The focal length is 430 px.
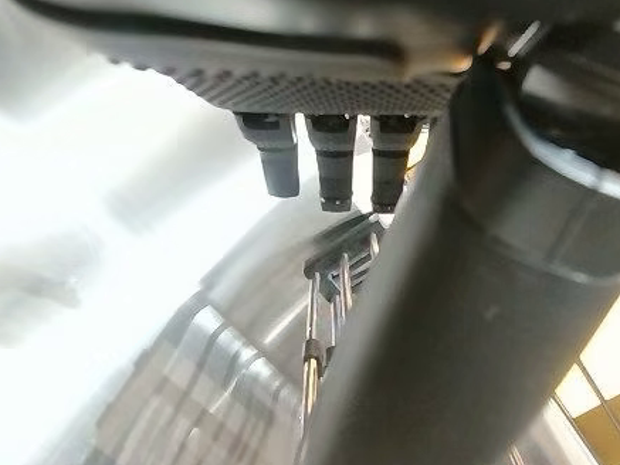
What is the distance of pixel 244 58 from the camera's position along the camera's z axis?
0.067 m

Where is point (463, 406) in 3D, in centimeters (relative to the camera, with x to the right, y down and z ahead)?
(2.2, 2.5, 5.8)

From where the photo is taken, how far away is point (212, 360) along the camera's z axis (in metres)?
0.413

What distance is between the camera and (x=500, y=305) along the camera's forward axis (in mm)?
53

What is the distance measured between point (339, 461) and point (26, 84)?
0.420 metres

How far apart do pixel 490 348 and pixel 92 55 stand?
0.401m

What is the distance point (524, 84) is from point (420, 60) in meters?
0.015

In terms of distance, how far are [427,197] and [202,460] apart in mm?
361

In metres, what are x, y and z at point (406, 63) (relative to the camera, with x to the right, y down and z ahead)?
(0.014, -0.024, 0.061)

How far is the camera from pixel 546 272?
5.1 centimetres

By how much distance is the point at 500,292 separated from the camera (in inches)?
2.07

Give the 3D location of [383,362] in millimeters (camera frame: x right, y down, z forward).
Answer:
(11, 19, 60)

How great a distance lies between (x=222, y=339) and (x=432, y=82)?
0.404 metres

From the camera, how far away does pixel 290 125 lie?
4.98 inches

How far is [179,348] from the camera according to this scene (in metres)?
0.401

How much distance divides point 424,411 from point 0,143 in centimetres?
44.6

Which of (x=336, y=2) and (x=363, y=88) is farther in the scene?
(x=363, y=88)

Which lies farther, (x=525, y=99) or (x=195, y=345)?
(x=195, y=345)

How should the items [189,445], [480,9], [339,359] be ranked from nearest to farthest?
[480,9]
[339,359]
[189,445]

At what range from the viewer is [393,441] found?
0.206 feet

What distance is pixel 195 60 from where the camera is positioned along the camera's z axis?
0.069m

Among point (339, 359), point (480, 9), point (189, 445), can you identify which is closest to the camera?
point (480, 9)

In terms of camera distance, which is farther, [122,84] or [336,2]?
[122,84]
